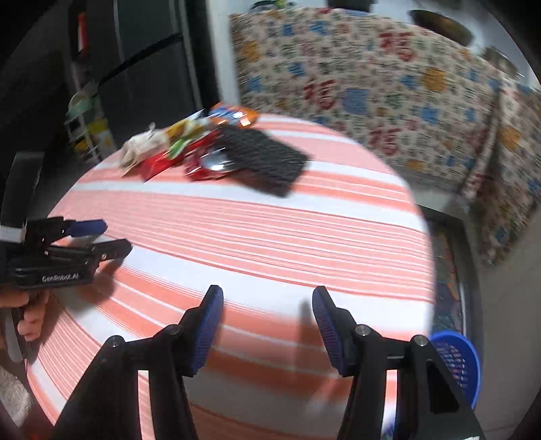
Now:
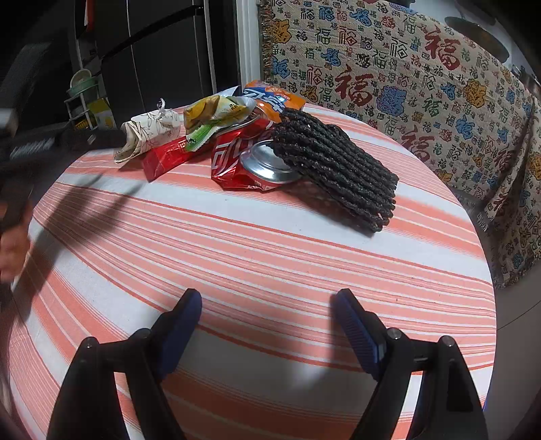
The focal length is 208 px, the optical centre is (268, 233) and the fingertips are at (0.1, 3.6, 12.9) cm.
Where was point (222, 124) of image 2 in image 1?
[190, 139]
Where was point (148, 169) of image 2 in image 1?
[143, 174]
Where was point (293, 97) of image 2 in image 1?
[250, 111]
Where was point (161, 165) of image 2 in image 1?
[152, 170]
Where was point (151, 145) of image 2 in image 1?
[144, 156]
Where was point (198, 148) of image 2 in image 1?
[176, 156]
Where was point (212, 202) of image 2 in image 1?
[184, 189]
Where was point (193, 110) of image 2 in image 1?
[171, 130]
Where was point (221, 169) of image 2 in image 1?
[192, 168]
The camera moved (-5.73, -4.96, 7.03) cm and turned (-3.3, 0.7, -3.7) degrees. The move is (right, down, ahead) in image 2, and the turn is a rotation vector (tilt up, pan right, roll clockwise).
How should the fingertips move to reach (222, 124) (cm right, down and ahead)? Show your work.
In image 1: (190, 139)
Lens distortion: too large to triangulate
Estimated depth ≈ 18.0 cm
Right of the camera ≈ -4.5 cm
Down from the camera ≈ -10.6 cm
From the fingertips = (right, down, depth) - fingertips = (-4.5, -10.6, 18.0) - (0.1, 3.6, 12.9) = (-4.6, -14.2, 5.1) cm
Would closing now pinch that exact spot? no
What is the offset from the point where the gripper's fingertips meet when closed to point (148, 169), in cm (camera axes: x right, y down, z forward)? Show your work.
In image 1: (143, 174)
Lens distortion: too large to triangulate
Estimated depth ≈ 18.6 cm
Right of the camera ≈ -12.6 cm
Down from the camera ≈ -6.7 cm
From the fingertips = (right, down, depth) - fingertips = (-12.6, -6.7, 18.6) - (0.1, 3.6, 12.9) = (-12.7, -10.3, 5.7) cm
Would closing now pinch that exact spot? no
